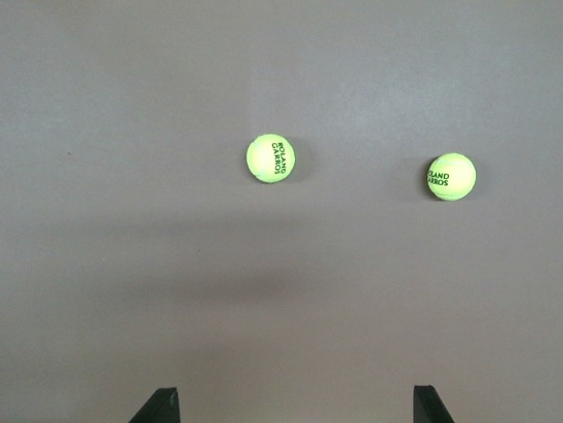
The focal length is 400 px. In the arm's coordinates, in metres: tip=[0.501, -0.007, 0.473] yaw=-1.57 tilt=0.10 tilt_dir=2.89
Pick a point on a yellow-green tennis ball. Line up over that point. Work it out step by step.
Yellow-green tennis ball: pixel (271, 159)
Where the gripper would land: (320, 221)
Offset right in the image ≈ -0.066 m
Offset up in the image ≈ 0.096 m
Image right, in the arm's axes = (cos(yaw), sin(yaw)) = (cos(-1.57), sin(-1.57)) = (0.001, -1.000)
Image up, in the arm's axes = (-sin(yaw), cos(yaw)) = (1.000, 0.001)
Move = offset right × image right + offset up × image up = -0.066 × (0.001, -1.000) + 0.096 × (1.000, 0.001) = (0.096, 0.066) m
Target = tip + move = (0.501, -0.007) + (0.096, 0.066) = (0.597, 0.059) m
Distance to move = √(0.096² + 0.066²) = 0.116 m
Lined up already (within 0.02 m)? 0.116 ≥ 0.02, so no
